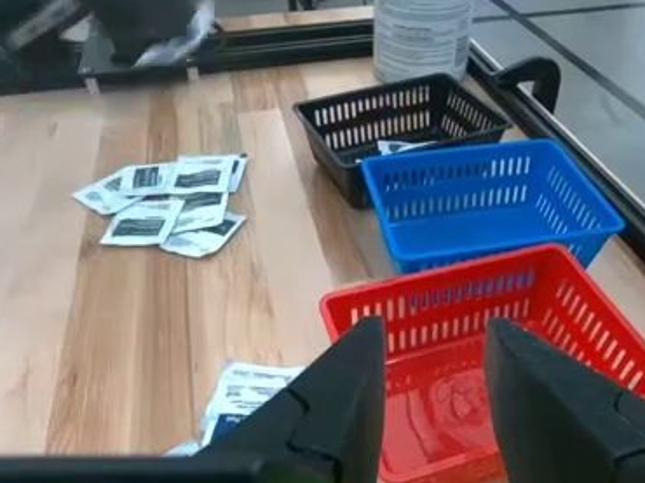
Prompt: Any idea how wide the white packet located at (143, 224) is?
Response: About 0.050 m.

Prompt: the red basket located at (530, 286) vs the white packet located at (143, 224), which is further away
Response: The white packet.

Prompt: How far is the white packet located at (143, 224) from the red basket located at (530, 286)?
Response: About 0.294 m.

